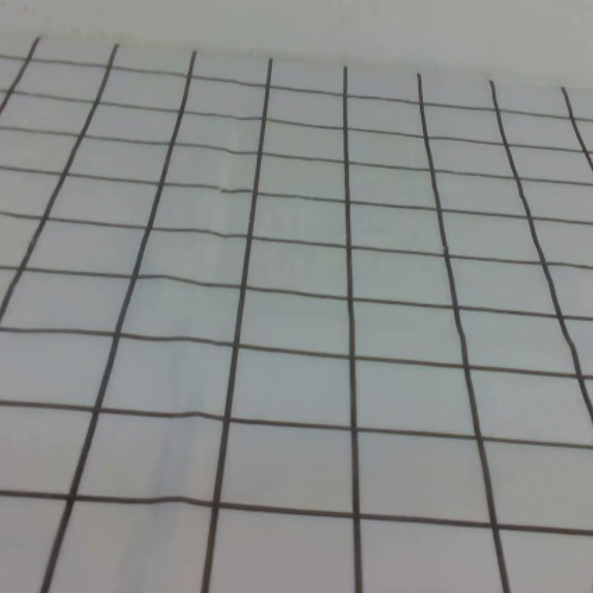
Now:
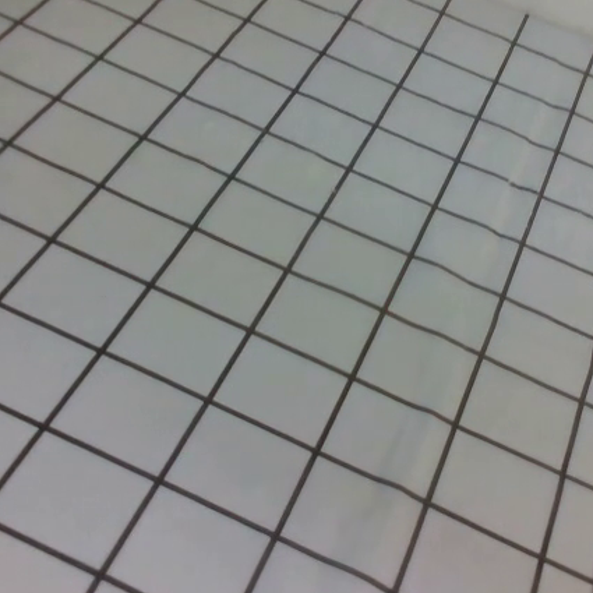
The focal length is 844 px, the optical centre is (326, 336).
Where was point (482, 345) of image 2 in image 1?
[233, 336]
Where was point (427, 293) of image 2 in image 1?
[161, 306]
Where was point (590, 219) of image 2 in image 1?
[310, 200]
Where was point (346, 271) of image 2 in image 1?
[64, 311]
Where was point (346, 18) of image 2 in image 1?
[9, 93]
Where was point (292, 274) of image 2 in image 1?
[0, 330]
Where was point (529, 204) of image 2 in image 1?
[246, 202]
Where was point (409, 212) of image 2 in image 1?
[122, 240]
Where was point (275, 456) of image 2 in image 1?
[20, 519]
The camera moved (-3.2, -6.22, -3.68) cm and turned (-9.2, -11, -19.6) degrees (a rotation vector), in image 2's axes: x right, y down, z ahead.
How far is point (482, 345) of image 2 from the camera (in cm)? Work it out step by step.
In image 1: (233, 336)
Lens distortion: small
With the camera's turn undone = (233, 336) rotated by (9.2, 11, 19.6) degrees = (421, 198)
Shift in y = 198 - 345 = -147 px
Pixels from centre = 198 - 336 = -138 px
Depth = (focal length · move down - pixels from centre · move ahead) / shift = (844 · (-6.22) - (-138) · (-3.68)) / (-147) = (-5249.68 - 507.84) / (-147) = -5757.52 / (-147) = 39.2 cm
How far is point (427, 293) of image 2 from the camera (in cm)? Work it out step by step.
In image 1: (161, 306)
Lens distortion: small
With the camera's turn undone = (161, 306) rotated by (9.2, 11, 19.6) degrees = (363, 145)
Shift in y = 145 - 293 = -148 px
Pixels from centre = 145 - 336 = -191 px
Depth = (focal length · move down - pixels from centre · move ahead) / shift = (844 · (-6.22) - (-191) · (-3.68)) / (-148) = (-5249.68 - 702.88) / (-148) = -5952.56 / (-148) = 40.2 cm
